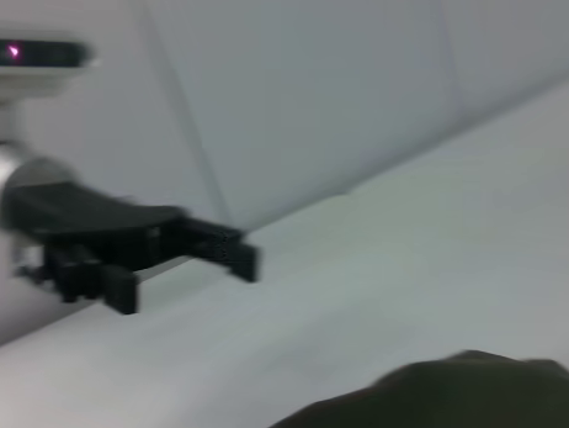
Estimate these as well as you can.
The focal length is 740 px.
- Give the depth of the surface at (216, 333) relative to the camera.
- 27.9 in.
- Is the surface at (508, 205) more remote from the camera than the surface at (239, 82)? (yes/no)
- No.
- Please tell me the depth of the surface at (541, 5) as seen from the camera.
- 42.1 in.
- How far away does the surface at (363, 168) sit from the point where this was shot?
- 39.9 in.
- Depth of the surface at (237, 172) from the viewer?
- 37.1 in.
- what depth is the surface at (425, 5) at
- 39.2 in.
